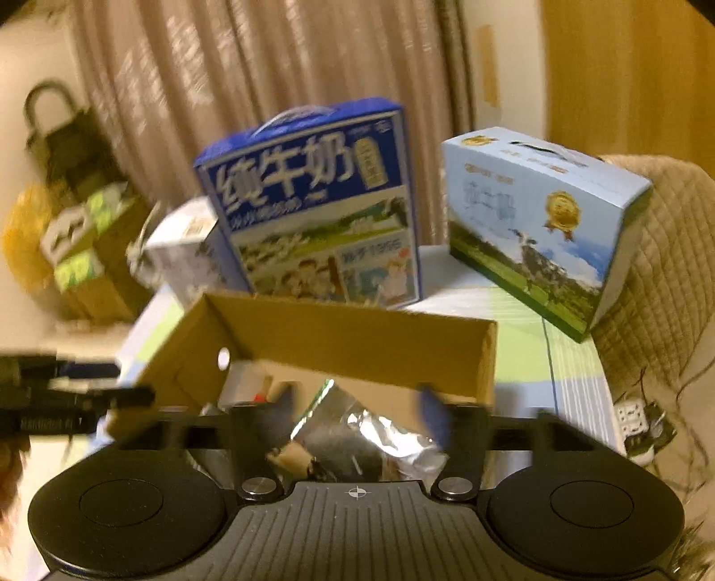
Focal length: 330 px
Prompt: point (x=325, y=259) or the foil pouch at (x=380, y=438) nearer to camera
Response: foil pouch at (x=380, y=438)

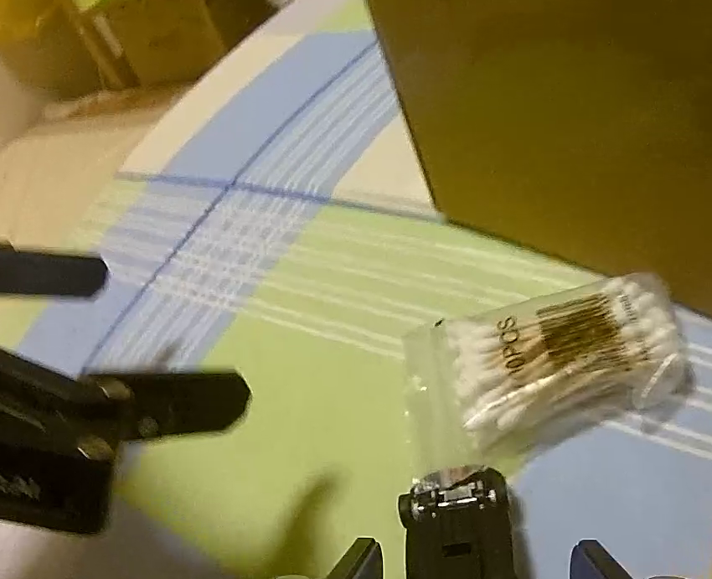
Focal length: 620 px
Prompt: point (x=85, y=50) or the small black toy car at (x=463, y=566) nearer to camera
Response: small black toy car at (x=463, y=566)

